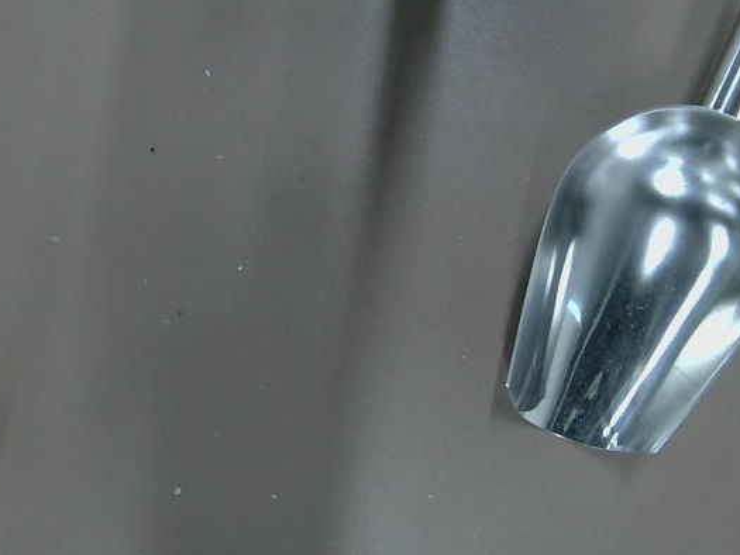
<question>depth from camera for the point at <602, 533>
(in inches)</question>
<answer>Approx. 11.6 in</answer>
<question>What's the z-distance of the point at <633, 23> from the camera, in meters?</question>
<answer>Approx. 0.301 m</answer>
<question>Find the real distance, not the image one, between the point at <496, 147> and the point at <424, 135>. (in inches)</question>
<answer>Approx. 1.3 in</answer>
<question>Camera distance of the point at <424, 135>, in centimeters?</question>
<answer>Approx. 30.2 cm</answer>
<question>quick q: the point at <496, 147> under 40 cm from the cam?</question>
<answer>Yes</answer>
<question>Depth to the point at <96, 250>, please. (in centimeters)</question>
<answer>Approx. 30.3 cm</answer>
